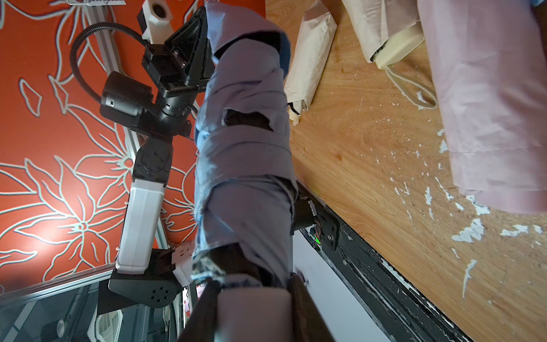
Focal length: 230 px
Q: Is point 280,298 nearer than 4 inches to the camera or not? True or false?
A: true
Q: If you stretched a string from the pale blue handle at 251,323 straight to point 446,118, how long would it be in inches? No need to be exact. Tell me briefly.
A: Best guess: 9 inches.
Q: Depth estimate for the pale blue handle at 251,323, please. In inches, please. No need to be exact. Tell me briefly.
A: It's about 3 inches away.
